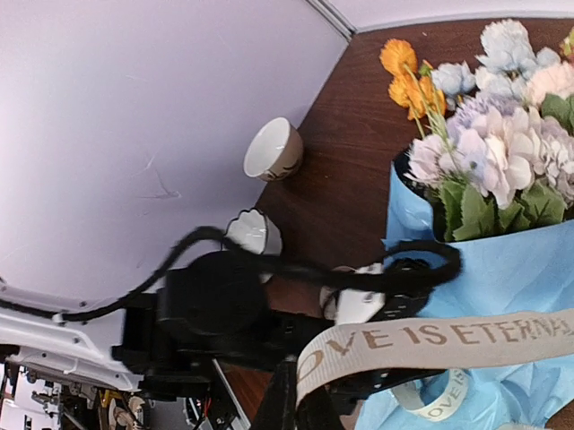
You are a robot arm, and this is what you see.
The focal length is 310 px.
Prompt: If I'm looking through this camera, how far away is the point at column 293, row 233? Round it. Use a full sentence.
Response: The point at column 293, row 233 sits 47 centimetres from the camera.

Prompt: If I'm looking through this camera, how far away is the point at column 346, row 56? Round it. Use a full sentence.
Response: The point at column 346, row 56 sits 57 centimetres from the camera.

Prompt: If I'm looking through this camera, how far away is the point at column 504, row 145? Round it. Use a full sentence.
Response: The point at column 504, row 145 sits 15 centimetres from the camera.

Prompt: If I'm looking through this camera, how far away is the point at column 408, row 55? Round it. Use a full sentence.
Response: The point at column 408, row 55 sits 37 centimetres from the camera.

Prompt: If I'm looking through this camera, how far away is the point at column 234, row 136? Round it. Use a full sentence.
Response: The point at column 234, row 136 sits 59 centimetres from the camera.

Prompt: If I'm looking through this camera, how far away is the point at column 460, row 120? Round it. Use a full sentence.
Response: The point at column 460, row 120 sits 19 centimetres from the camera.

